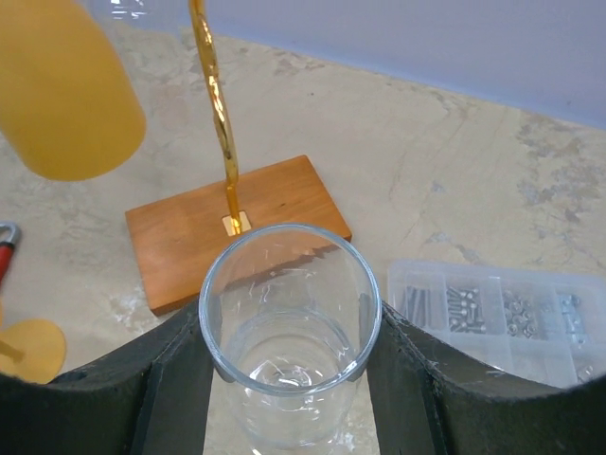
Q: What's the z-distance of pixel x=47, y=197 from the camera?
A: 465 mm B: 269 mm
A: A
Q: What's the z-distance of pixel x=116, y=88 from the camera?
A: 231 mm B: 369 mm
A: A
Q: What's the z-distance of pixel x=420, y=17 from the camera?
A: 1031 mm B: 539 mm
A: B
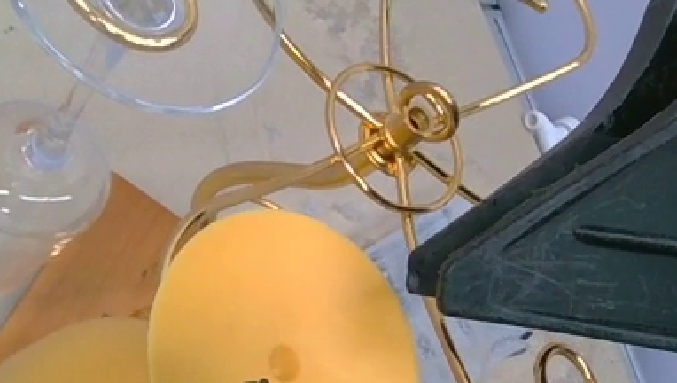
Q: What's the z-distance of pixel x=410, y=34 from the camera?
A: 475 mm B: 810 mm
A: B
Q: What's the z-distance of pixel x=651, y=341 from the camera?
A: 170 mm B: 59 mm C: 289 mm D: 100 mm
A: A
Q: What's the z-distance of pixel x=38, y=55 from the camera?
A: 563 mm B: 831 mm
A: A
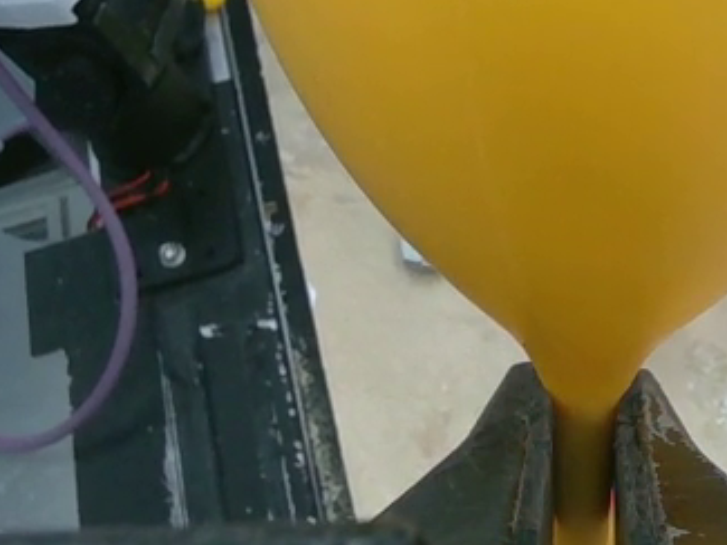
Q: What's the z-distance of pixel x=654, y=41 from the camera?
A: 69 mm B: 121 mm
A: A
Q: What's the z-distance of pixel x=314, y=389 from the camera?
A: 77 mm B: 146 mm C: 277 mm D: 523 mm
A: D
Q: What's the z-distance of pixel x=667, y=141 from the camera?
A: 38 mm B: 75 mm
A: B
